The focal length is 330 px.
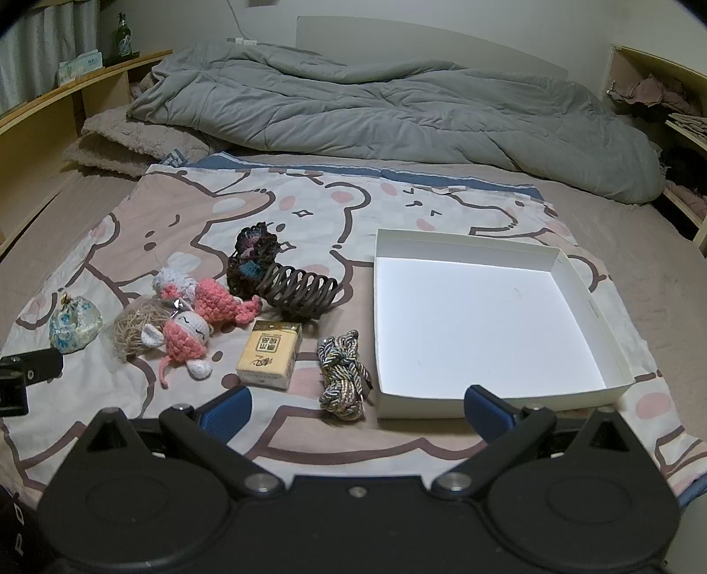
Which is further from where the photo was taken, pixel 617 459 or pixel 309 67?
pixel 309 67

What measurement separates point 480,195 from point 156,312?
65.6 cm

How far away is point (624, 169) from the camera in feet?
2.598

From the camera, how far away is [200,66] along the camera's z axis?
2.489 feet

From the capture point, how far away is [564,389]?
0.342 metres

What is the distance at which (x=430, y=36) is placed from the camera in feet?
3.117

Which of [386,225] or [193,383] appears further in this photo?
[386,225]

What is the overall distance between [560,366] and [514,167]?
71.4 cm

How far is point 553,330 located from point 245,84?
3.284 ft

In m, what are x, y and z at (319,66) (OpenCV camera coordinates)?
(-0.148, -0.844, 0.921)

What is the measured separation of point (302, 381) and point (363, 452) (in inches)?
3.99

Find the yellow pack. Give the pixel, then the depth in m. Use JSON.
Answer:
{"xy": [271, 354], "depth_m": 0.330}

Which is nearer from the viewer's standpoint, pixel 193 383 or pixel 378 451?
pixel 378 451

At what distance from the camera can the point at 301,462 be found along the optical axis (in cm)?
27.6

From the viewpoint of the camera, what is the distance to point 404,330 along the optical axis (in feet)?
1.312

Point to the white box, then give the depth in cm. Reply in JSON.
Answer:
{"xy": [575, 283], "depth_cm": 43.6}

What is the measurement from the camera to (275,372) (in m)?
0.315

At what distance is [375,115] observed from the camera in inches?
31.42

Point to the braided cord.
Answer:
[343, 375]

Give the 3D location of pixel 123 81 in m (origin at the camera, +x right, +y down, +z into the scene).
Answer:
(-0.862, -0.817, 0.733)
